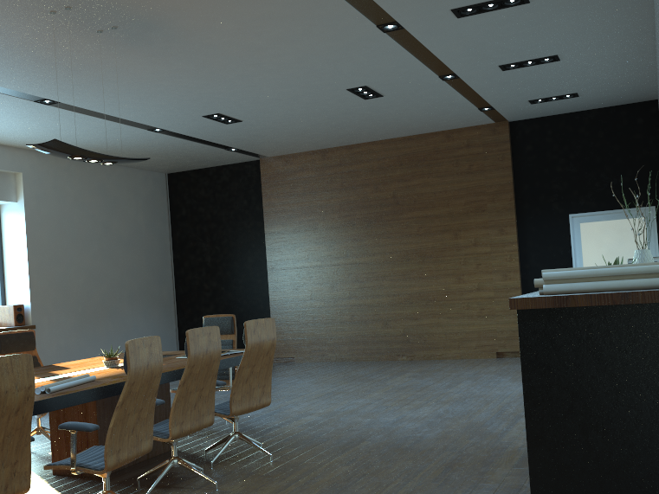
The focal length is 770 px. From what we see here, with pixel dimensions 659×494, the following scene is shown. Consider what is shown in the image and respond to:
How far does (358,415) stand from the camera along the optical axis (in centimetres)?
778

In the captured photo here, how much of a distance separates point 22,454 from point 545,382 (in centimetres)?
263

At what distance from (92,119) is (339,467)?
630cm

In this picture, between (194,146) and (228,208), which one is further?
(228,208)

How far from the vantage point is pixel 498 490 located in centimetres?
479

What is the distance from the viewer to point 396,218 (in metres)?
12.9

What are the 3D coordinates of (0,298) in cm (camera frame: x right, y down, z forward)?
(-498, 79, 1143)

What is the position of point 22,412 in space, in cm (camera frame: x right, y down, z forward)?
(-154, 83, 376)

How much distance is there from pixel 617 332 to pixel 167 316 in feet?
38.8

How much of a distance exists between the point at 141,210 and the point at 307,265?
10.7 ft

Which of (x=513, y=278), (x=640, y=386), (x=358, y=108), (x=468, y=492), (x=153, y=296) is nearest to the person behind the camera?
(x=640, y=386)

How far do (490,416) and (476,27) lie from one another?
3.72 m

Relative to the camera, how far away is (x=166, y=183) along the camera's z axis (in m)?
14.8

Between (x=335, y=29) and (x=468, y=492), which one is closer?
(x=468, y=492)

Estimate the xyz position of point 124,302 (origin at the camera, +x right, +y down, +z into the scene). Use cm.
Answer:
(-360, 97, 1332)

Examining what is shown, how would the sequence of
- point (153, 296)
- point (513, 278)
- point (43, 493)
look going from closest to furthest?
point (43, 493)
point (513, 278)
point (153, 296)

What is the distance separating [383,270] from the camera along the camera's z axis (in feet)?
42.5

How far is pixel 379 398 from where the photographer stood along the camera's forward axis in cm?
883

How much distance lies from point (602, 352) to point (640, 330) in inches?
7.6

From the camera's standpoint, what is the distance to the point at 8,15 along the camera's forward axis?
6.18 metres

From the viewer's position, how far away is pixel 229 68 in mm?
8171

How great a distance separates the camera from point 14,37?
6.71 m

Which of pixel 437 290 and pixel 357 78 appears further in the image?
pixel 437 290
